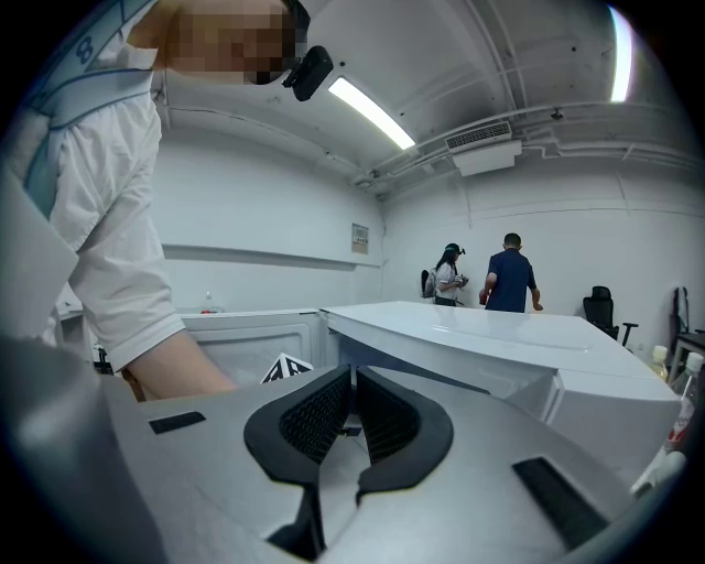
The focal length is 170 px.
Operator: Camera distance of the open door at (259, 342)? Use feet.
Robot: 0.9 feet
Operator: Estimate the distance between the camera and the surface at (347, 154). Use feet.
Robot: 7.4 feet
Operator: Please determine whether the surface at (480, 271) is closer to the camera than the surface at (376, 252).
Robot: yes
Operator: What's the z-distance of the surface at (432, 209) from the camera? Use feet.
Robot: 8.7 feet
Operator: So how far away from us is the surface at (234, 186) in this picture? Use feet.
Robot: 5.4 feet
Operator: Next: the surface at (311, 312) or the surface at (297, 161), which is closer to the camera?
Robot: the surface at (311, 312)
Operator: Find the real distance, not the image one, between the open door at (259, 342) and the surface at (311, 312). Use feet.
Robot: 0.4 feet
Operator: Can you measure the surface at (234, 186) to the surface at (347, 154)? Use feet.
Robot: 5.6 feet
